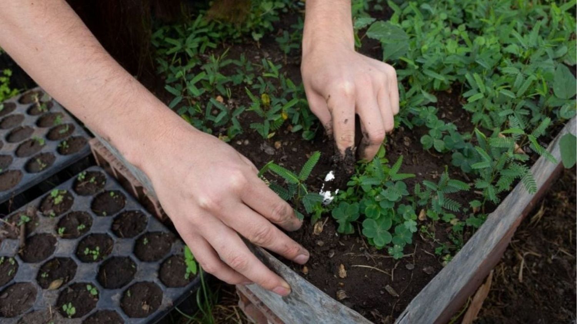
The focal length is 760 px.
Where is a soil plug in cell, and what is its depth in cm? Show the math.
Position in the image: (77, 300)
Edges: (58, 310), (97, 289)
Size in the image = sqrt((97 - 58)^2 + (310 - 289)^2) = 44 px
True size: about 3.8 cm
Depth = focal length * true size / size in the image = 760 * 3.8 / 44 = 65.6 cm
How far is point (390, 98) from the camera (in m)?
0.582
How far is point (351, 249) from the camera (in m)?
0.573
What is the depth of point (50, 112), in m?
0.819
